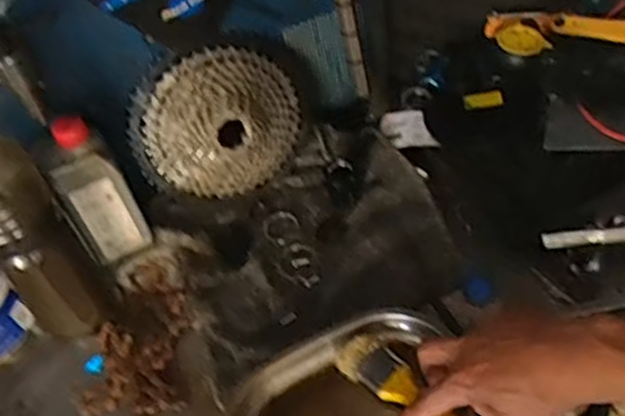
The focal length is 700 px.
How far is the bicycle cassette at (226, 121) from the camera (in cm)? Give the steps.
Opposite edges: (128, 121), (303, 121)
True size: about 18.6 cm
Size in pixels = 303 - 128 = 175 px
Distance = focal length * true size / size in pixels = 700 * 18.6 / 175 = 74.4 cm
